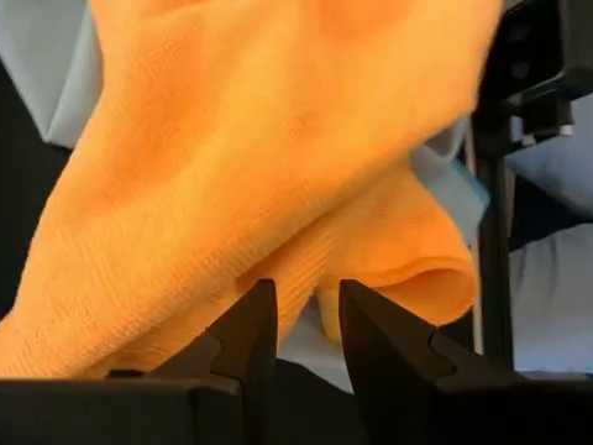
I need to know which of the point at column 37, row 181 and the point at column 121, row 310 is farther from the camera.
the point at column 37, row 181

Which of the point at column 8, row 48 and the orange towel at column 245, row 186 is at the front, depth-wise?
the orange towel at column 245, row 186

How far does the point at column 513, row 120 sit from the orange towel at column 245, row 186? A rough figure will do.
around 6 inches

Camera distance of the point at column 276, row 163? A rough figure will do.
around 4 inches

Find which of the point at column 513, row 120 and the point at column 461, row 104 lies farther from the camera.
the point at column 513, row 120

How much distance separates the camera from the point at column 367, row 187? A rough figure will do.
around 5 inches

